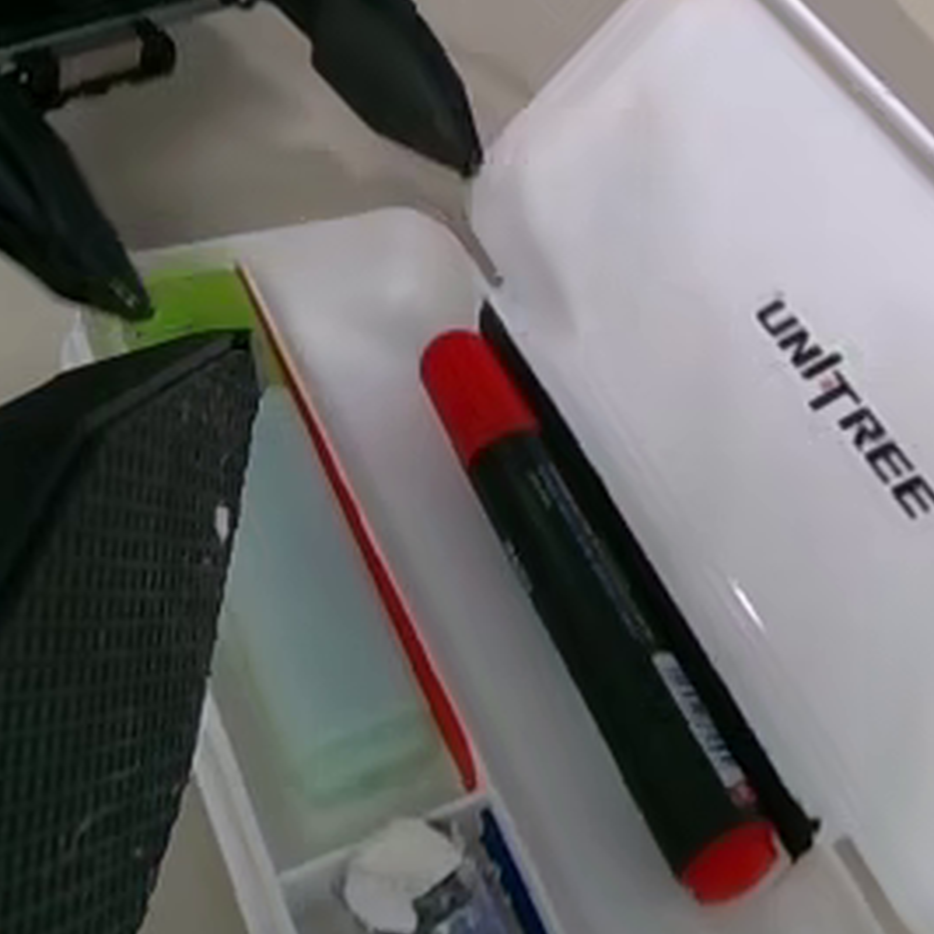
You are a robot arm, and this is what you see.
> Next: overall length of the red marker at 690,792.
It's 12cm long.
> Tell me how far into the scene the lid at 932,512 sits, measured from the camera.
24cm or so.
> the red marker at 690,792 broader than 3cm
(Y/N)
N
> distance from camera to the red marker at 690,792?
23cm or so.
